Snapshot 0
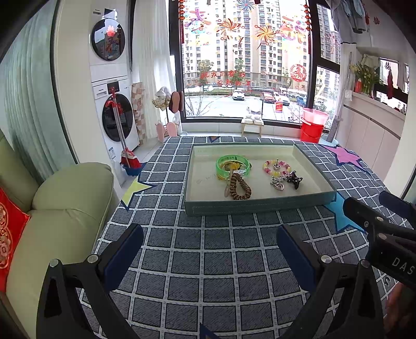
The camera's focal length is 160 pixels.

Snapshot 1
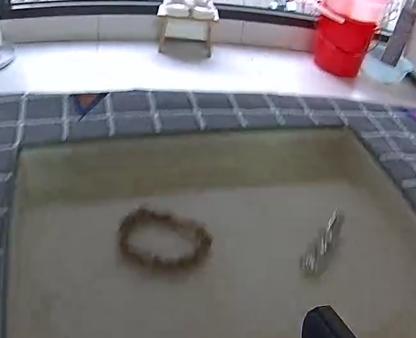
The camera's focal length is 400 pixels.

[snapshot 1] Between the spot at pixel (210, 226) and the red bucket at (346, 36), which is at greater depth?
the red bucket at (346, 36)
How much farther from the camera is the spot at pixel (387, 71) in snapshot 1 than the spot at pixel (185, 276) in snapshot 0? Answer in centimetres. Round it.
174 cm
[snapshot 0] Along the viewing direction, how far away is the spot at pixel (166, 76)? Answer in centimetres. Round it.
162 cm
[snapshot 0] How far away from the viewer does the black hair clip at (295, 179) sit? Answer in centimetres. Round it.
30 cm
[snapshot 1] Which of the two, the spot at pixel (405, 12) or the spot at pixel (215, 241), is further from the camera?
the spot at pixel (405, 12)
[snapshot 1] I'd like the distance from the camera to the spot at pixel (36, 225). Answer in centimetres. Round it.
25 cm
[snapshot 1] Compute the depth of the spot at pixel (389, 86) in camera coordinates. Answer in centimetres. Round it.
193 cm
